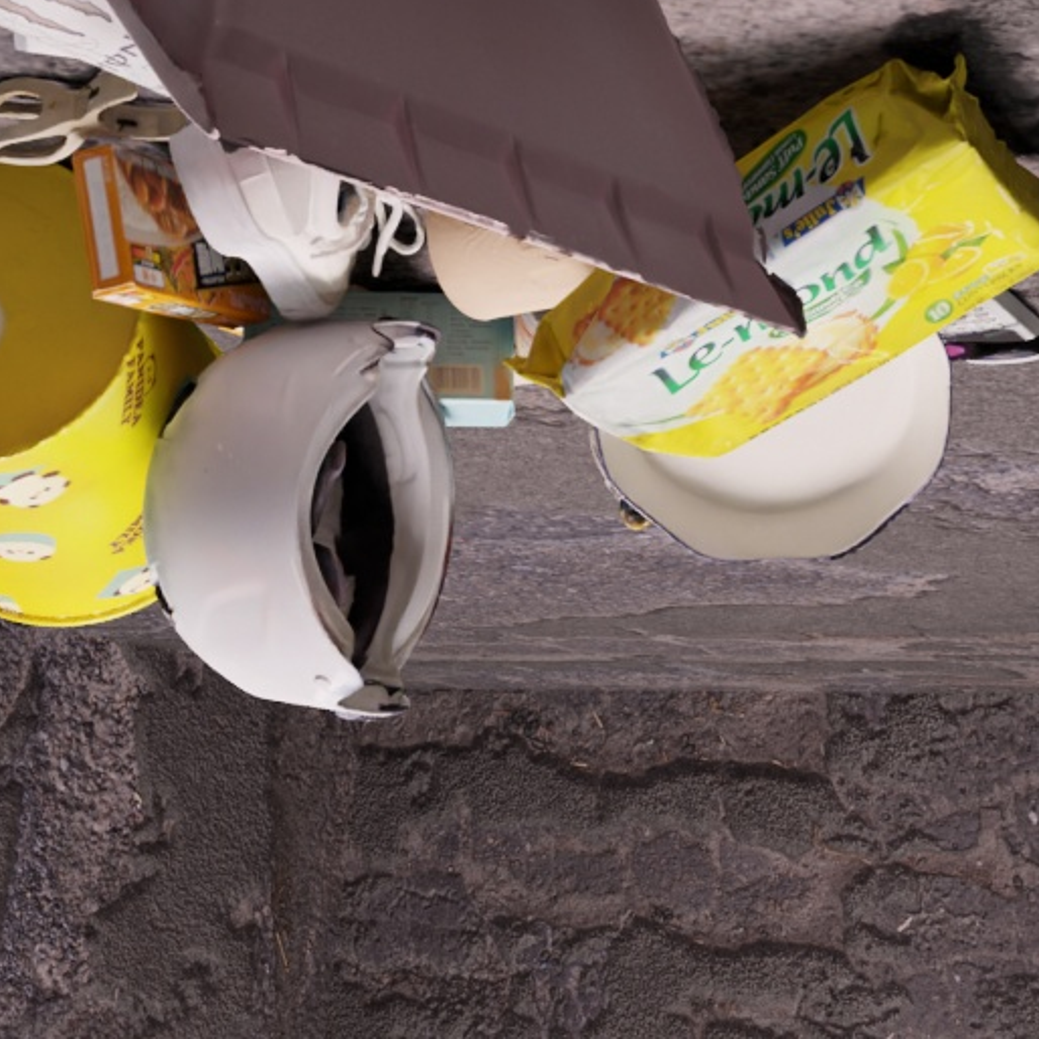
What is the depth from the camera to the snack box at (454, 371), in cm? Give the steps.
Edges: (356, 287), (500, 426)
Actual size parallel to the image plane: about 12.8 cm
Size in the image = sqrt((500 - 356)^2 + (426 - 287)^2) = 200 px
Focal length: about 1850 px
Distance = focal length * actual size / size in the image = 1850 * 12.8 / 200 = 118.4 cm
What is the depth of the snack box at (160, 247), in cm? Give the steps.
Edges: (85, 147), (228, 328)
Actual size parallel to the image plane: about 12.1 cm
Size in the image = sqrt((228 - 85)^2 + (328 - 147)^2) = 231 px
Distance = focal length * actual size / size in the image = 1850 * 12.1 / 231 = 96.9 cm
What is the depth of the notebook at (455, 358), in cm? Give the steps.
Edges: (336, 308), (511, 378)
Actual size parallel to the image plane: about 13.2 cm
Size in the image = sqrt((511 - 336)^2 + (378 - 308)^2) = 188 px
Distance = focal length * actual size / size in the image = 1850 * 13.2 / 188 = 129.9 cm
